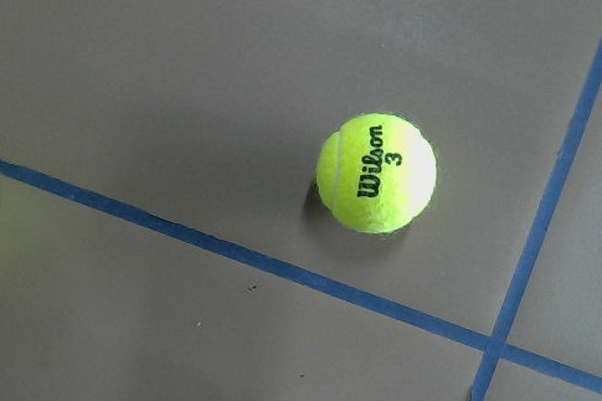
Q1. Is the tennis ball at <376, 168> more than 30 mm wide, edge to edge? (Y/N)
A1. Y.

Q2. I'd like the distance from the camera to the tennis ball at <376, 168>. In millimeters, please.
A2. Approximately 304 mm.

